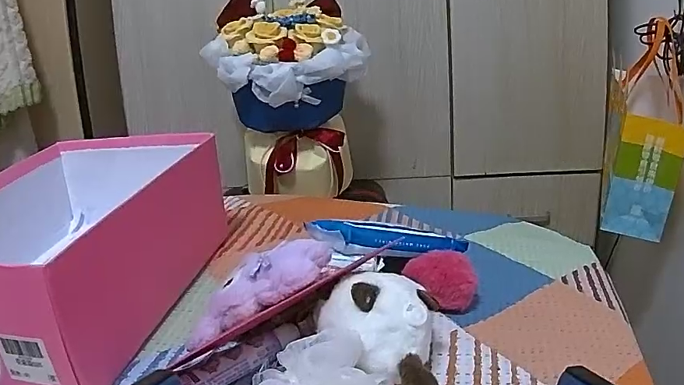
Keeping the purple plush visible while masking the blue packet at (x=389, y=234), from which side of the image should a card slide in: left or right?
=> right
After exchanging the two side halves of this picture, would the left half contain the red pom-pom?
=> yes
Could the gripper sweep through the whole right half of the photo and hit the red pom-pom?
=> yes
